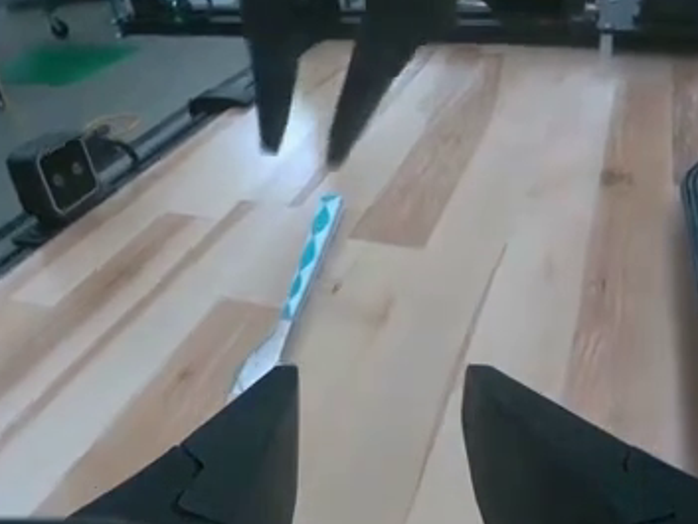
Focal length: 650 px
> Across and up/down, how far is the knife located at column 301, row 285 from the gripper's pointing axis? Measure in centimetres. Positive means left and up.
[2.1, -6.5]
